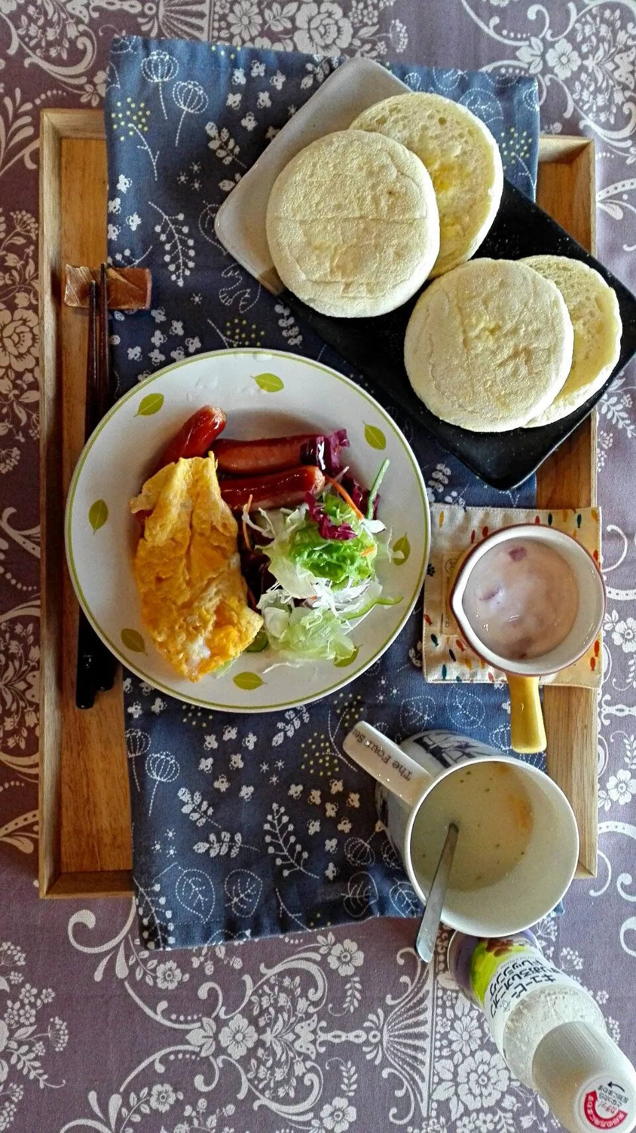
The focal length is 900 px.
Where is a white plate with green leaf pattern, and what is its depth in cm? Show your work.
Pixel: (248, 414)
Edge pixels: (75, 590), (401, 434)
Size in the image = √((401 - 75)² + (590 - 434)²) = 361 px
Actual size ≈ 18.3 cm
Distance from the camera = focal length · actual size / size in the image = 900 · 18.3 / 361 = 45.6 cm
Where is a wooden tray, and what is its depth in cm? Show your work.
Pixel: (97, 733)
Edge pixels: (102, 121), (130, 892)
Size in the image = √((130 - 102)² + (892 - 121)²) = 772 px
Actual size ≈ 41.0 cm
Distance from the camera = focal length · actual size / size in the image = 900 · 41.0 / 772 = 47.8 cm
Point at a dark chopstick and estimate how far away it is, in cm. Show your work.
Pixel: (95, 410)
Edge pixels: (92, 706), (102, 264)
Size in the image = √((102 - 92)² + (706 - 264)²) = 442 px
Actual size ≈ 22.7 cm
Distance from the camera = focal length · actual size / size in the image = 900 · 22.7 / 442 = 46.2 cm
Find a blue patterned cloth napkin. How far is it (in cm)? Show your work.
Pixel: (289, 765)
Edge pixels: (242, 51), (282, 928)
Size in the image = √((282 - 242)² + (928 - 51)²) = 878 px
Actual size ≈ 46.0 cm
Distance from the camera = focal length · actual size / size in the image = 900 · 46.0 / 878 = 47.2 cm
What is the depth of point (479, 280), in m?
0.442
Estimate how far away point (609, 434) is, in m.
0.522
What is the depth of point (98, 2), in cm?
48.8
